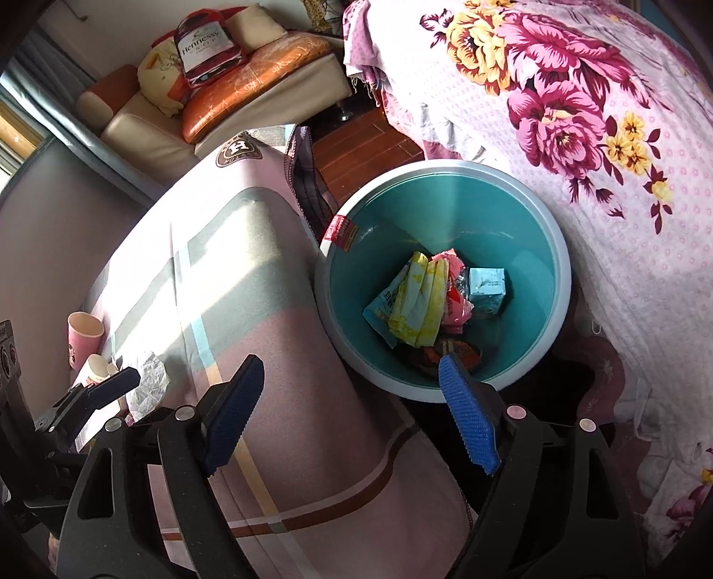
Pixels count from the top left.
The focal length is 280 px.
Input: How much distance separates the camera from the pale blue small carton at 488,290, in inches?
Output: Roughly 12.5 in from the viewpoint.
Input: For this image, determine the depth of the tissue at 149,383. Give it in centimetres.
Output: 18.8 cm, roughly.
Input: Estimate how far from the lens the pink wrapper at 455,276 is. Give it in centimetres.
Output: Its depth is about 36.7 cm.
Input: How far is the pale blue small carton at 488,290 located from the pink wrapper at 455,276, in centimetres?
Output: Approximately 6.0 cm.
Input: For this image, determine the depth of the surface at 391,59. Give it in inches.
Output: Looks like 13.7 in.
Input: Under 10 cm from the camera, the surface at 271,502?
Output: no
